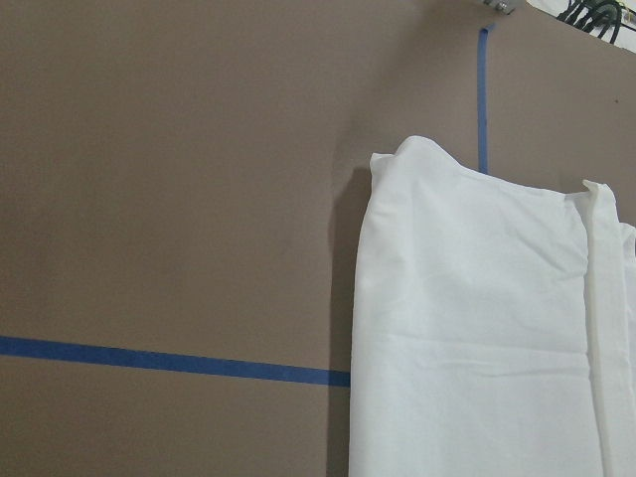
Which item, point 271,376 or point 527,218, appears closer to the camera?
point 271,376

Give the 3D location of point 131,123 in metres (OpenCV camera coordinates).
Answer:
(-0.125, -0.078, 0.308)

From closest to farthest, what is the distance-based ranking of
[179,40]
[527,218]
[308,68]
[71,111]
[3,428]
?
[3,428], [71,111], [179,40], [308,68], [527,218]

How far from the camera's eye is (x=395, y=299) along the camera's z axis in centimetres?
32.5

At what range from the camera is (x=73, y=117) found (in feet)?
0.971

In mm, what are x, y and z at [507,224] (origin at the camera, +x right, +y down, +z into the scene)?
(161, -15, 395)

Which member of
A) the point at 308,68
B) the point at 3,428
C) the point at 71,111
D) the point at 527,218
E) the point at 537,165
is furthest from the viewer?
the point at 537,165

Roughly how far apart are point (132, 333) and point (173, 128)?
0.139 metres

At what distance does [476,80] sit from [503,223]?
141 mm

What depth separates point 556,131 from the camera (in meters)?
0.456

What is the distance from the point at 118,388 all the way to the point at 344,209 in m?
0.193

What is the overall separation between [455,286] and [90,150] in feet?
0.907

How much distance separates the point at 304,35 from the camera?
37.6cm

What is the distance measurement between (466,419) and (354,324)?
11.4cm

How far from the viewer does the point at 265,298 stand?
1.020 ft

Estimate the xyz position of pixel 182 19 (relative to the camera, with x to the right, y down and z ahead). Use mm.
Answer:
(-100, -164, 341)

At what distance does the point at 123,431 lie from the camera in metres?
0.262

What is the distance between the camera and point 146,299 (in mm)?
285

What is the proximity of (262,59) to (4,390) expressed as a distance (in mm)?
277

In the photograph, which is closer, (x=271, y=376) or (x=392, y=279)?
(x=271, y=376)

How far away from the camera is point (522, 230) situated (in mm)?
399

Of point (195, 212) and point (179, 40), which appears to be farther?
point (179, 40)

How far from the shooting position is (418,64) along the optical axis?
41.3 cm
